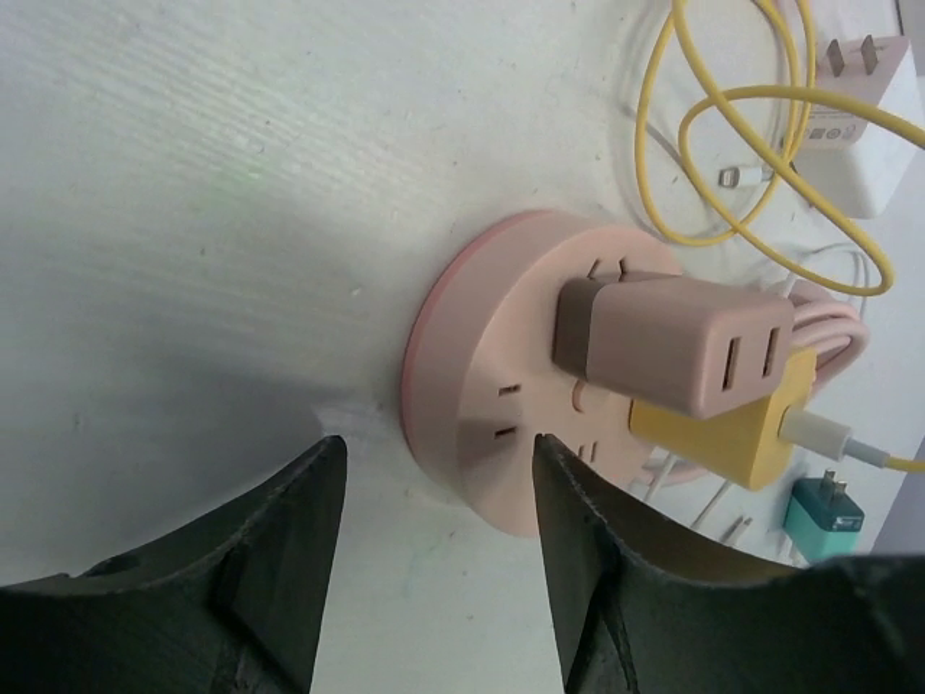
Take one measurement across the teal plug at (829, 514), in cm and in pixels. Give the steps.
True size ≈ 4.8 cm
Edge pixels: (784, 529), (857, 506)
Apparent size = √((857 - 784)² + (529 - 506)²) = 77 px
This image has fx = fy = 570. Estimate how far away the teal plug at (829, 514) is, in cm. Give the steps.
Distance from the camera = focal length · true size / apparent size = 570 · 4.8 / 77 = 35.5 cm
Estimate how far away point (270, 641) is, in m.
0.088
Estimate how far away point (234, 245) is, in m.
0.124
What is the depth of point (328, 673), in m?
0.178
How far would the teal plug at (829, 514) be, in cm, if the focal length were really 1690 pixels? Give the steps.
Distance from the camera = focal length · true size / apparent size = 1690 · 4.8 / 77 = 105.4 cm
